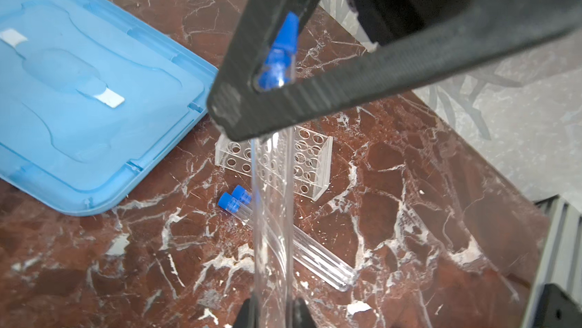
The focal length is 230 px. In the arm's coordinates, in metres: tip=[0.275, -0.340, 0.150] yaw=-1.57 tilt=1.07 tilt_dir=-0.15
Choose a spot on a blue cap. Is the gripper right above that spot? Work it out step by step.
Blue cap: at (239, 193)
Spot straight below the gripper: (272, 313)
Error right in the image ≈ -0.003 m
Error up in the image ≈ 0.121 m
Image right, in the arm's axes = (cos(yaw), sin(yaw)) = (cos(-1.57), sin(-1.57)) = (0.001, -1.000)
Image up, in the arm's axes = (-sin(yaw), cos(yaw)) = (1.000, 0.001)
Move = error right × image right + error up × image up = -0.003 × (0.001, -1.000) + 0.121 × (1.000, 0.001) = (0.121, 0.003) m
Target = tip + move = (0.275, -0.340) + (0.121, 0.003) = (0.396, -0.337) m
Length of the move = √(0.121² + 0.003²) = 0.121 m
Lined up (within 0.02 m)? 0.121 ≥ 0.02, so no
